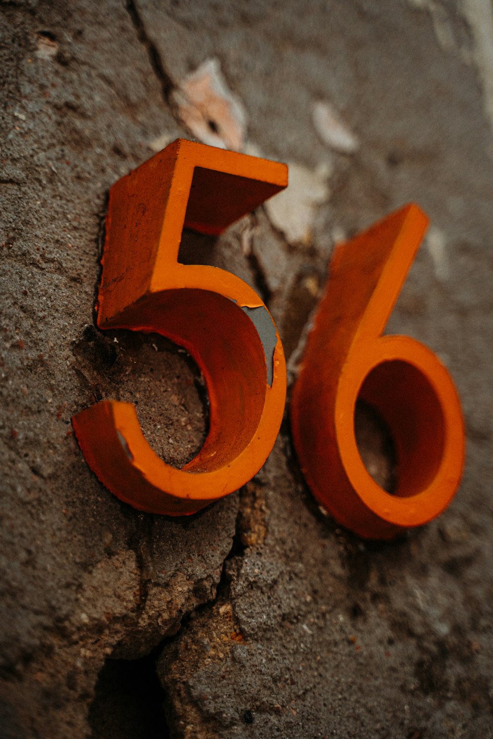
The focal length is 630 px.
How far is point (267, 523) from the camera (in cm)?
22.9
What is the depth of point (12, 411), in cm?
19.4
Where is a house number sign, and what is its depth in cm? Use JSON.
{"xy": [259, 354], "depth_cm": 20.3}
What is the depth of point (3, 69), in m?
0.210
